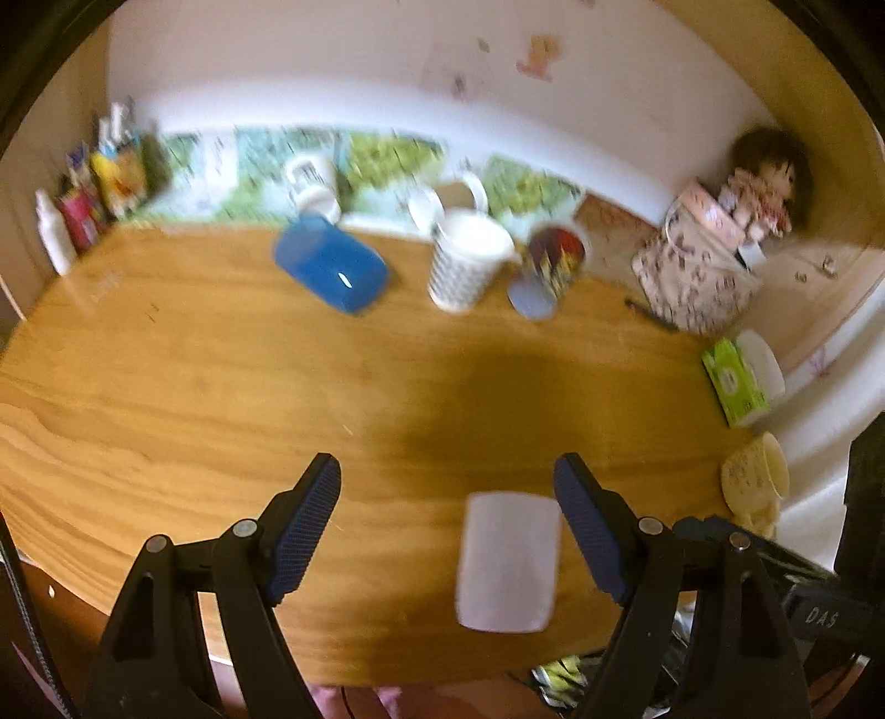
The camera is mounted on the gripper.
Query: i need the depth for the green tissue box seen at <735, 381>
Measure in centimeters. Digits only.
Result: 36.7
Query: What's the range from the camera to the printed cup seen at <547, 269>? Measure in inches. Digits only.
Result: 13.0
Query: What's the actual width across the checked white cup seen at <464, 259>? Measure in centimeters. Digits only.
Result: 6.7
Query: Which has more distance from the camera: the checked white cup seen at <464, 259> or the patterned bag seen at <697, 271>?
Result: patterned bag
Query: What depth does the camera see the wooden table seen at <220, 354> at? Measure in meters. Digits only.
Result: 0.247
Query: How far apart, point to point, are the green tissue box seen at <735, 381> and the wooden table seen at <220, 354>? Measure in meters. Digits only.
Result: 0.640
